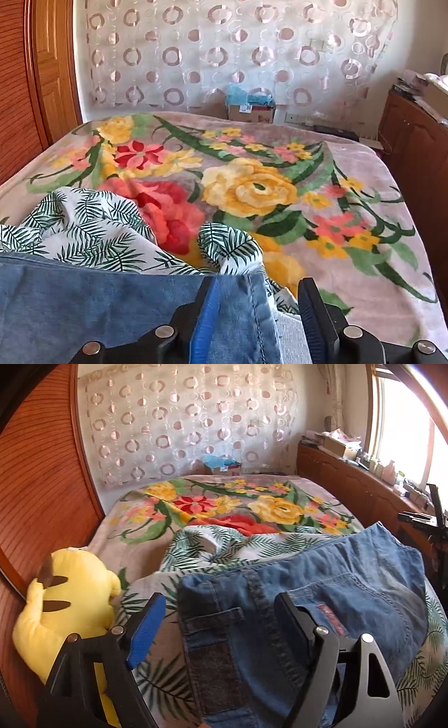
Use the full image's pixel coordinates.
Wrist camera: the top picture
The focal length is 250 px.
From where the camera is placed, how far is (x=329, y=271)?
504mm

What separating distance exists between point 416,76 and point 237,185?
1.433m

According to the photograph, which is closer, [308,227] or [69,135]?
[308,227]

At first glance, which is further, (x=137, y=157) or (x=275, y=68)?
(x=275, y=68)

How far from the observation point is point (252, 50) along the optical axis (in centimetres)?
154.8

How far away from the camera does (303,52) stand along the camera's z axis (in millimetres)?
1476

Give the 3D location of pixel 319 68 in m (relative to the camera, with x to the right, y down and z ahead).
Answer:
(0.607, -0.799, 1.503)

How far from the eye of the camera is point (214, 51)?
157.4 cm

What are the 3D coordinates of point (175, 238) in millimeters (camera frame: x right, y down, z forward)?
(-119, 133, 587)

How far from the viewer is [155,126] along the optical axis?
1.089 metres

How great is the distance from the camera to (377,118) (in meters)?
1.590

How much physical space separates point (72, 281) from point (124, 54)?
1889 millimetres

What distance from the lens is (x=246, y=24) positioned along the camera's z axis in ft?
4.734

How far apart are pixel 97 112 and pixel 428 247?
2.512m

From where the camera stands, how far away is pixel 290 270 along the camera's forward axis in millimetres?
511

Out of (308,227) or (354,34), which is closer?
(308,227)

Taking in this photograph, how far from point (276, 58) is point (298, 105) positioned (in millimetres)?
374
